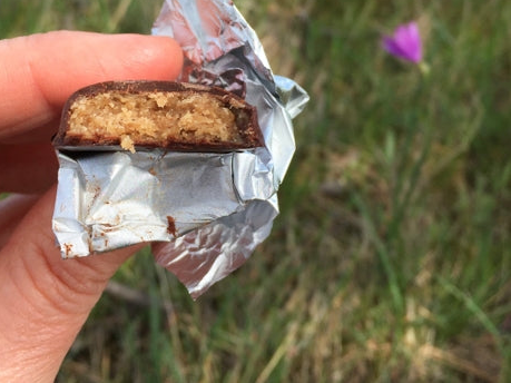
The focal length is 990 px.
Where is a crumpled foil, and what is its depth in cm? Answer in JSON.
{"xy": [189, 183], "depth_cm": 16.3}
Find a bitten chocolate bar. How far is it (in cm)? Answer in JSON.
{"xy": [158, 117], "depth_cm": 16.1}
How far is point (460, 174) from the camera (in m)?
0.24
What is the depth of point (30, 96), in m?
0.19
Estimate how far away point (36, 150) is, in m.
0.22
